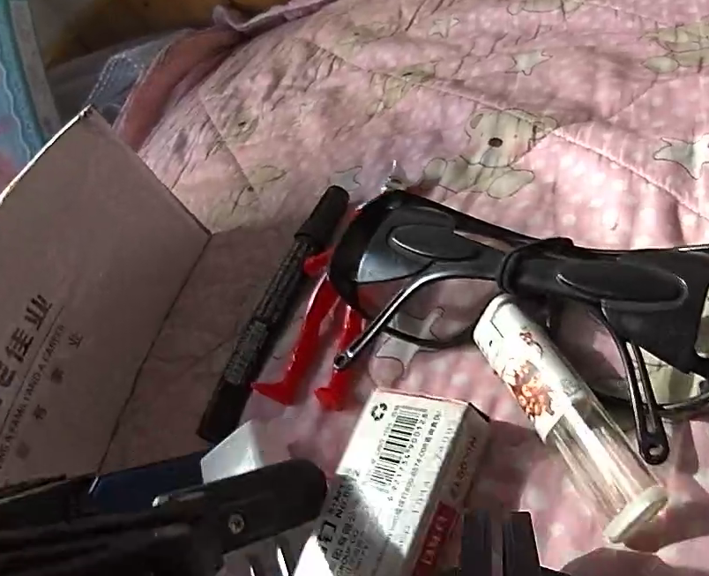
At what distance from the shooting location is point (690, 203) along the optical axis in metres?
0.158

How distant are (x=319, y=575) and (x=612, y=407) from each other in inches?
3.64

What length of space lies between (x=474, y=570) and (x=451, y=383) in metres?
0.084

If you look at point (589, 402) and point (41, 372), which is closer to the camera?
point (589, 402)

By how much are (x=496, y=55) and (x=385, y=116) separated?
2.99 inches

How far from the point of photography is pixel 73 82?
0.730 metres

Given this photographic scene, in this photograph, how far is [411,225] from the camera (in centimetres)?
18.4

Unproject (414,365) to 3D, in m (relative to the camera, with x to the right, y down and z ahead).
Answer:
(0.020, 0.026, 0.180)

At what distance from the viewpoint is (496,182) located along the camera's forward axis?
22.0cm

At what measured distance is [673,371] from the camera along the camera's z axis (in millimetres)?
125

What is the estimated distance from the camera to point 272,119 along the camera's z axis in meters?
0.424

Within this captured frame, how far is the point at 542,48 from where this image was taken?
0.279m

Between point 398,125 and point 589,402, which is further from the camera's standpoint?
point 398,125

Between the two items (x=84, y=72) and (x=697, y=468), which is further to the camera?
(x=84, y=72)

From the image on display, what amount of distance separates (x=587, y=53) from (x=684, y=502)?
0.777 feet

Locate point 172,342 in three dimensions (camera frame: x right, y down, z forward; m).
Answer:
(-0.102, 0.026, 0.291)

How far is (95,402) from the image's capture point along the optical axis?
26.6cm

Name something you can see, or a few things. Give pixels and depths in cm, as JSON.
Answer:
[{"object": "carton", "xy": [393, 498], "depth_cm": 13.3}, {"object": "vial", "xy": [561, 410], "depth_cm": 12.6}, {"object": "cardboard box", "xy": [76, 314], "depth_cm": 26.3}]
